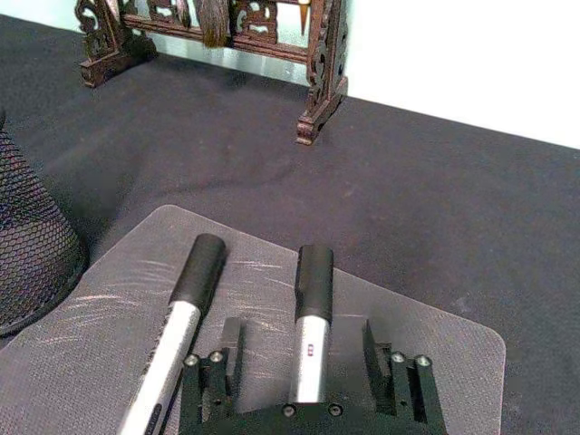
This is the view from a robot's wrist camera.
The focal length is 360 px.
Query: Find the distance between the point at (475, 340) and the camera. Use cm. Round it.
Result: 19
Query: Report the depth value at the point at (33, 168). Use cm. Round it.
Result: 29
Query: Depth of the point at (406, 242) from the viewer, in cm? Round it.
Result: 23
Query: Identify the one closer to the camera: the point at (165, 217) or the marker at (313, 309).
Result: marker at (313, 309)
